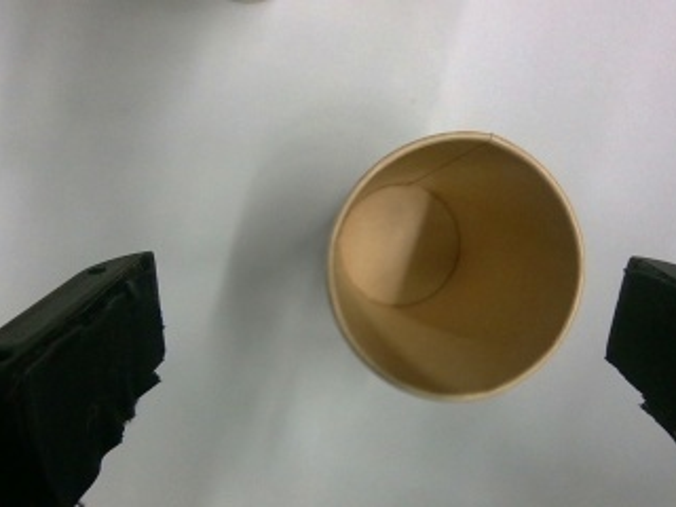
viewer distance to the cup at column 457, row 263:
7.9 in
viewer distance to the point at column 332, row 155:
7.8 in
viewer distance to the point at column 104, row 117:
7.4 in
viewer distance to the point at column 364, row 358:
4.8 in
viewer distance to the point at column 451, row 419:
8.6 in
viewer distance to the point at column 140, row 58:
7.3 in
